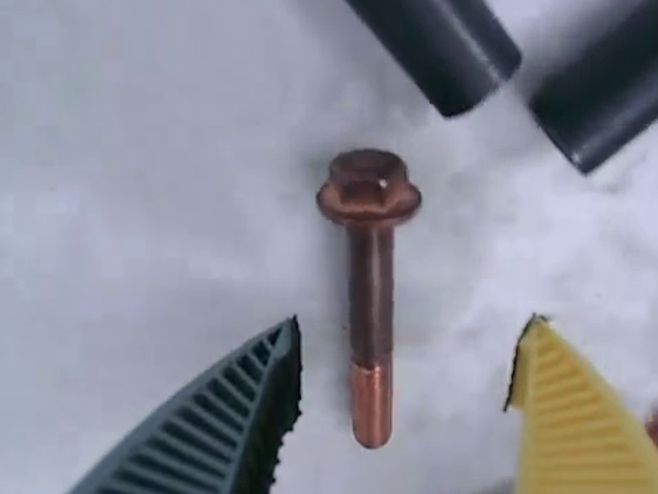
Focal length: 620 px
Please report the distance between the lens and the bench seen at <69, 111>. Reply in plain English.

It's about 5.0 inches away.

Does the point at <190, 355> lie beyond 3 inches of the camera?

yes

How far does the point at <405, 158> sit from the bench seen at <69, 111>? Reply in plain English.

Approximately 2.7 inches.

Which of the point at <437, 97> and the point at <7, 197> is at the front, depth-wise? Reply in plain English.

The point at <437, 97> is closer to the camera.

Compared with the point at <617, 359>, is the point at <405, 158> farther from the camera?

no

